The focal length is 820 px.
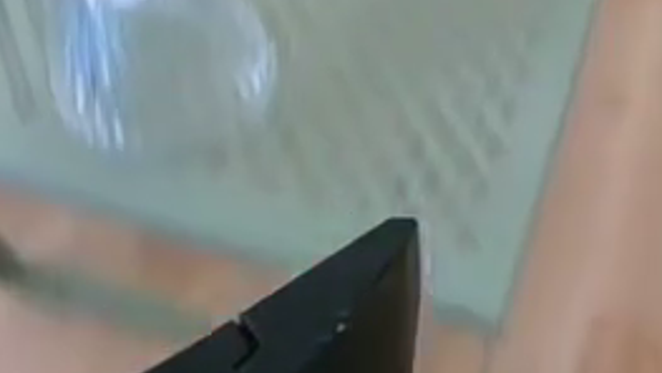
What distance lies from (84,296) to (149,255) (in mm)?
32

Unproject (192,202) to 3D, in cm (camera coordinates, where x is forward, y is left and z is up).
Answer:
(24.9, 3.8, -0.4)

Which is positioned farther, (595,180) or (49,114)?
(595,180)

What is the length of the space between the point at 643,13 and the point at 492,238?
1.013 feet

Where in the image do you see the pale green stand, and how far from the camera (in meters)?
[338, 129], 0.260 meters

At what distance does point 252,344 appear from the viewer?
7.5 centimetres

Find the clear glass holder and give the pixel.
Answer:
(124, 3)

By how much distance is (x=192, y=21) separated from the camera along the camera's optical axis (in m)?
0.284

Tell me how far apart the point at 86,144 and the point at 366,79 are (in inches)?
3.33

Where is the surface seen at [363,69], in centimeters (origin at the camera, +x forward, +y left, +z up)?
(27.2, -1.1, 3.9)

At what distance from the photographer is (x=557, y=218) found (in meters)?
0.412

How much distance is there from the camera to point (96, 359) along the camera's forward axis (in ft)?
1.285

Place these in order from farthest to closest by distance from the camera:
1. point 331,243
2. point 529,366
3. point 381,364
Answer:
point 529,366, point 331,243, point 381,364

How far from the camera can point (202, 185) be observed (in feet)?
0.825

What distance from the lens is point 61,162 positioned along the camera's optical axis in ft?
0.843

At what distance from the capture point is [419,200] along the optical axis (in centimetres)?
24.6

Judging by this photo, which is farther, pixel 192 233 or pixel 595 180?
pixel 595 180

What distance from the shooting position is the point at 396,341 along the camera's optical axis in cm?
9.5

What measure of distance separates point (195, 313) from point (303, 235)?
0.563 ft
